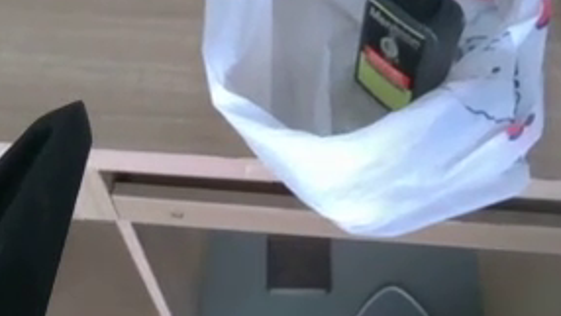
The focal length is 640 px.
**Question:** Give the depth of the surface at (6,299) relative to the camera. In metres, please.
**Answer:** Approximately 0.09 metres.

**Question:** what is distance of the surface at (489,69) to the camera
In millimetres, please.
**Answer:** Depth: 437 millimetres.

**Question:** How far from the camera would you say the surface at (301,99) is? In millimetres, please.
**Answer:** Depth: 484 millimetres.

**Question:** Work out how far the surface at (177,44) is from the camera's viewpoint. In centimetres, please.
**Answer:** It's 53 centimetres away.

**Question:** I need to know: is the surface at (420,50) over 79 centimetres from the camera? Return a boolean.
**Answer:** False

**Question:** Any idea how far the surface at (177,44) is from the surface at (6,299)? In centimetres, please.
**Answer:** ~45 centimetres

